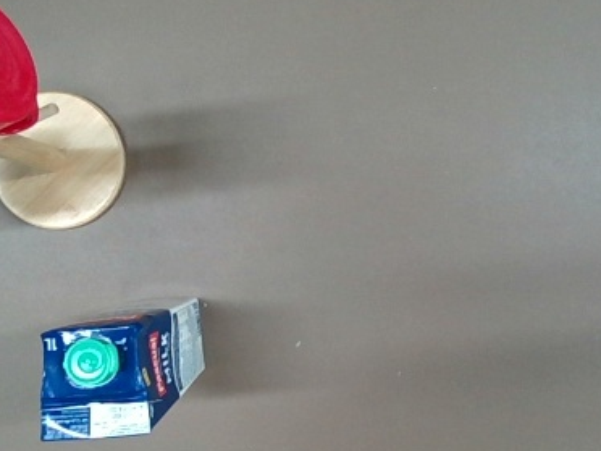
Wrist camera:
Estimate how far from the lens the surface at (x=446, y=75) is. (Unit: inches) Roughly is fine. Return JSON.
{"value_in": 24}
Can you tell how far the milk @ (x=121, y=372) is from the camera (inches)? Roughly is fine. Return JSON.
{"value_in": 16}
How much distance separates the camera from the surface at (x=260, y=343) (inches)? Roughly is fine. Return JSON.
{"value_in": 24}
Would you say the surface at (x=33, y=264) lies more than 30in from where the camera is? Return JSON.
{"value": false}
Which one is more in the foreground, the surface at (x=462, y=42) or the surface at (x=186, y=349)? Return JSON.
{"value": "surface at (x=186, y=349)"}
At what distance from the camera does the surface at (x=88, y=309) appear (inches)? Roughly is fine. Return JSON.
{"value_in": 24}
